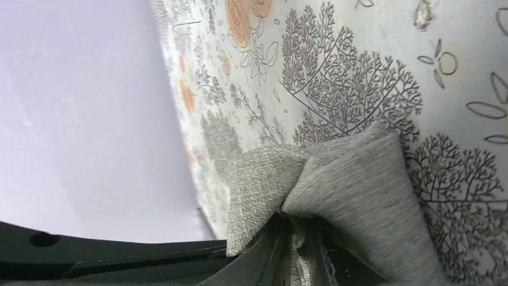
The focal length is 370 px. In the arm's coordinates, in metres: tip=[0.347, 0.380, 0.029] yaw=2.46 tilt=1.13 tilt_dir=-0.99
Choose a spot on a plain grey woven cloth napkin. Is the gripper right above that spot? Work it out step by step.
Plain grey woven cloth napkin: pixel (338, 180)
Where the gripper would land: (298, 221)
Error right in the picture ≈ 0.030 m
Error up in the picture ≈ 0.040 m
Picture right, in the arm's axes = (cos(yaw), sin(yaw)) = (cos(2.46), sin(2.46)) = (-0.777, 0.630)
Picture up, in the arm's axes = (-sin(yaw), cos(yaw)) = (-0.630, -0.777)
Move = error right * picture right + error up * picture up = 0.030 * (-0.777, 0.630) + 0.040 * (-0.630, -0.777) = (-0.049, -0.012) m
Goal = tip + move = (0.347, 0.380) + (-0.049, -0.012) = (0.298, 0.368) m
Distance to move = sqrt((-0.049)^2 + (-0.012)^2) = 0.050 m
Lined up (within 0.02 m)? 0.050 >= 0.02, so no
